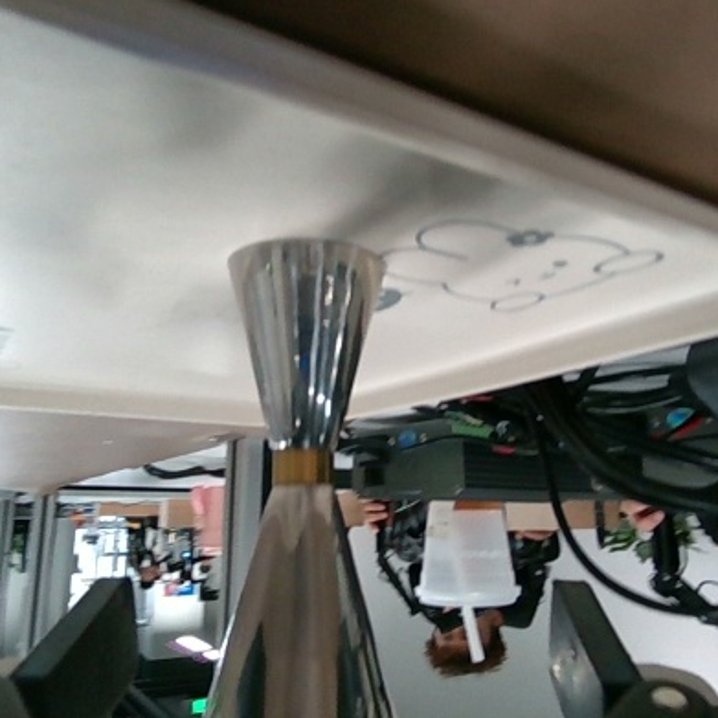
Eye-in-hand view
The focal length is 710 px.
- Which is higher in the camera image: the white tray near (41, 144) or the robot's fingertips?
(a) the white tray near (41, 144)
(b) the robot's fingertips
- (a) the white tray near (41, 144)
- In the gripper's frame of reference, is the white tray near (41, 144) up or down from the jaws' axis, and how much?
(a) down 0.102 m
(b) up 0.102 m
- (b) up 0.102 m
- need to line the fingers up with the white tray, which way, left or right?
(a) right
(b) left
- (b) left
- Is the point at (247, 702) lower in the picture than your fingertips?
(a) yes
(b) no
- (a) yes
